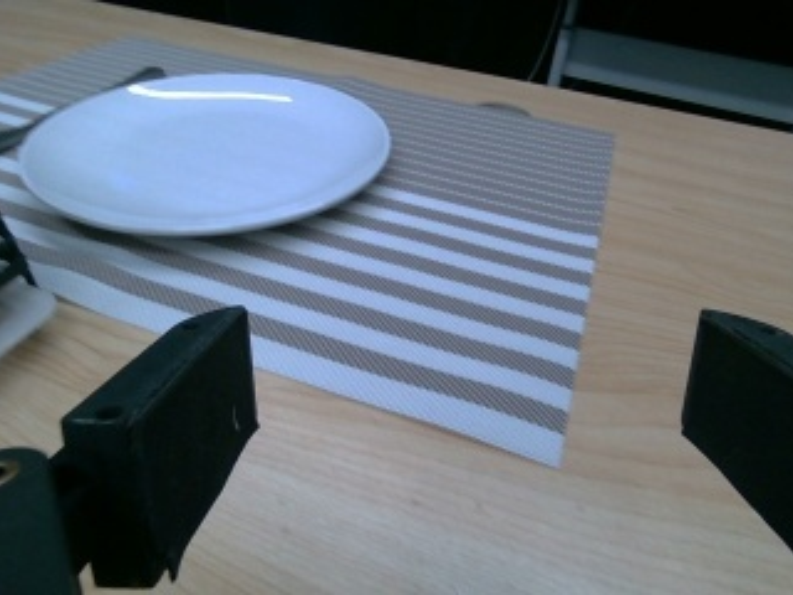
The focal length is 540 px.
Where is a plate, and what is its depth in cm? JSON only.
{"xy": [209, 142], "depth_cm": 33.8}
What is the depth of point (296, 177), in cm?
31.2
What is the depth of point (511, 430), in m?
0.20
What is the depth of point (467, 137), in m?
0.38
